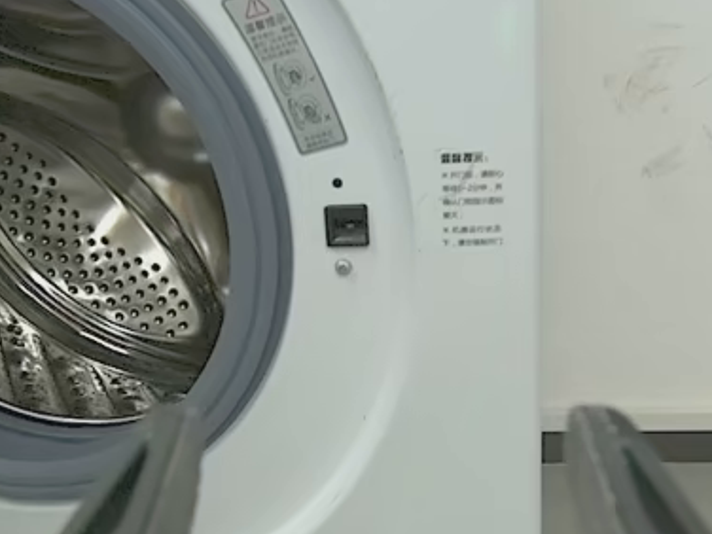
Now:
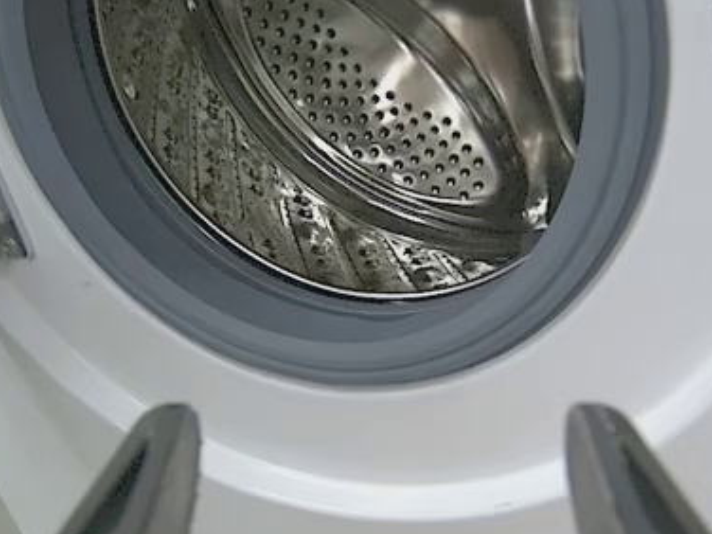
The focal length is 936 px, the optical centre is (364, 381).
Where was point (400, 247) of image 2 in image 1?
[107, 376]
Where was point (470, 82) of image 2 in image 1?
[175, 236]
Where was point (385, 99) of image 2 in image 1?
[100, 243]
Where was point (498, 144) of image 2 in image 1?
[200, 291]
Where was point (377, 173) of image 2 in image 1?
[91, 308]
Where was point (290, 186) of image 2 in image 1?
[4, 315]
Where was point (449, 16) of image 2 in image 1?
[158, 179]
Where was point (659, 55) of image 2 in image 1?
[284, 244]
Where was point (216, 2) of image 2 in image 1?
out of view
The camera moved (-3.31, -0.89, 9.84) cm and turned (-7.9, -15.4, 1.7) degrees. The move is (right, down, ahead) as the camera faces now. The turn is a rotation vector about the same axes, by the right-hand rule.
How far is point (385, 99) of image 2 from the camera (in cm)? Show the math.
In image 1: (100, 243)
Lens distortion: small
With the camera's turn undone = (100, 243) rotated by (7.9, 15.4, -1.7) degrees = (349, 119)
Disparity in x = 349 - 385 = -36 px
Pixels from centre = 349 - 364 = -15 px
Depth = (focal length * move right - pixels from centre * move ahead) / disparity = (936 * (-3.31) - (-15) * 9.84) / (-36) = (-3098.16 - (-147.6)) / (-36) = -2950.56 / (-36) = 82.0 cm
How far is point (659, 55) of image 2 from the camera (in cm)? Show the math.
In image 1: (284, 244)
Lens distortion: small
With the camera's turn undone = (284, 244) rotated by (7.9, 15.4, -1.7) degrees = (533, 104)
Disparity in x = 533 - 659 = -126 px
Pixels from centre = 533 - 364 = 169 px
Depth = (focal length * move right - pixels from centre * move ahead) / disparity = (936 * (-3.31) - 169 * 9.84) / (-126) = (-3098.16 - 1662.96) / (-126) = -4761.12 / (-126) = 37.8 cm
